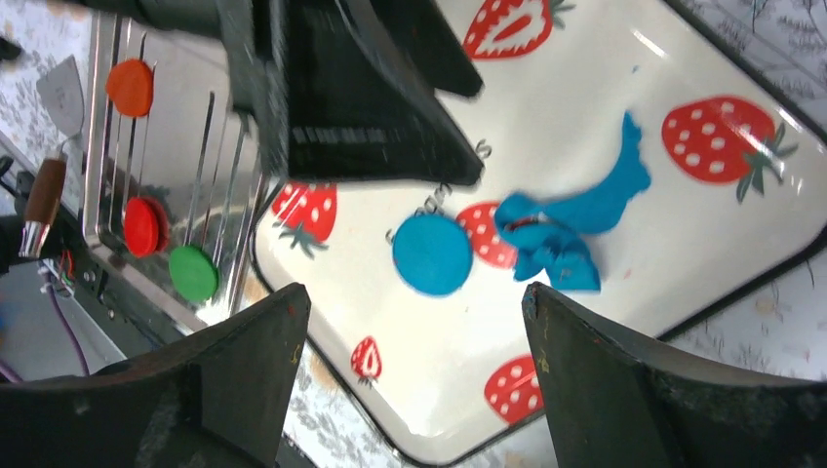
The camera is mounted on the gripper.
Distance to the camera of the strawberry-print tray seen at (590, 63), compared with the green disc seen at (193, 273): closer.
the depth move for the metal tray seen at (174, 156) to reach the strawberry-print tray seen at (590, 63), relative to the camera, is closer
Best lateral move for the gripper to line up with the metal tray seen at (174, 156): left.
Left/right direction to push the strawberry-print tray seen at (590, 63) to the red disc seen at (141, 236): left.
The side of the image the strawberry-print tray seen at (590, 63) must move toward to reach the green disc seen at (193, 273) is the left.
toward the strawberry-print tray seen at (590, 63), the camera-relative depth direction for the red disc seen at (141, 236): closer
